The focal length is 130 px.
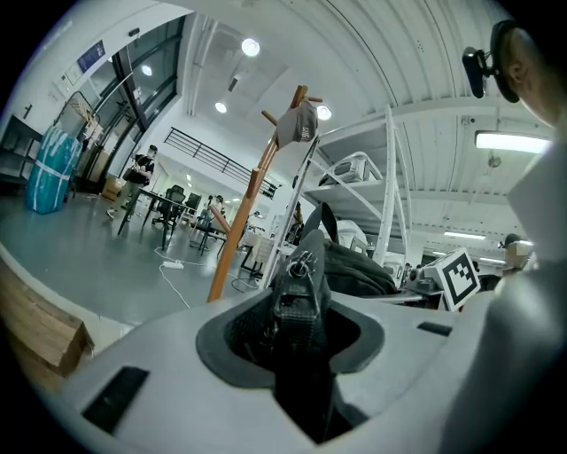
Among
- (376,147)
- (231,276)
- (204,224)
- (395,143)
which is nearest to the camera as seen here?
(395,143)

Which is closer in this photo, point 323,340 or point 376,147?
point 323,340

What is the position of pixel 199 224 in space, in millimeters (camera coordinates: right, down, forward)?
(-1750, 21, 2466)

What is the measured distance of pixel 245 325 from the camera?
7.2 cm

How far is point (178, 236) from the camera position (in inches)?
103.22

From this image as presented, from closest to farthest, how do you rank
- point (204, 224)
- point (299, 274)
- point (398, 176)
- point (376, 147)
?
point (299, 274)
point (376, 147)
point (398, 176)
point (204, 224)

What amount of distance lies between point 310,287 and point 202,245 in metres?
3.075

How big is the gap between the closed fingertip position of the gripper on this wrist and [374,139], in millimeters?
1005

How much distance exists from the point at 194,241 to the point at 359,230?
3.294m

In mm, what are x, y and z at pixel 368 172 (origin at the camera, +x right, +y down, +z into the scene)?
(448, -278, 630)

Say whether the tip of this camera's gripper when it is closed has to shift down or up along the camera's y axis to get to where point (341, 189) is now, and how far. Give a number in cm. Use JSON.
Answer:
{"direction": "up", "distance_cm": 24.3}

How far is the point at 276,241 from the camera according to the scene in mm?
831

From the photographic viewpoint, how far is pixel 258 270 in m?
2.512

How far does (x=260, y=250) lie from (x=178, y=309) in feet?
4.507

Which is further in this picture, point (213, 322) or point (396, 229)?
point (396, 229)

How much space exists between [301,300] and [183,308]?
1233 millimetres

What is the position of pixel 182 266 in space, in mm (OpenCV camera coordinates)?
(-1272, 532, 1384)

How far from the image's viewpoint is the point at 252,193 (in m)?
0.346

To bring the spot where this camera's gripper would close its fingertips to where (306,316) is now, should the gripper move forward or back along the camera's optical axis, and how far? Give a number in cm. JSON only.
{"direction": "back", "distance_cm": 3.6}

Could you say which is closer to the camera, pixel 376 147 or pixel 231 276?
pixel 376 147

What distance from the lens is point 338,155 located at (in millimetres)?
980

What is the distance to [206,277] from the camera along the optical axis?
1.499 metres

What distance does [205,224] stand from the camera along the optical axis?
2.496m

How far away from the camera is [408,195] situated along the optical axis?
100.2cm

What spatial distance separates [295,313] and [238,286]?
6.219ft

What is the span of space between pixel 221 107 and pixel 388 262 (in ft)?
20.783

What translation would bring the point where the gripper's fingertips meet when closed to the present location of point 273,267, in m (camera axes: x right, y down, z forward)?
(-0.083, 0.221, 0.705)
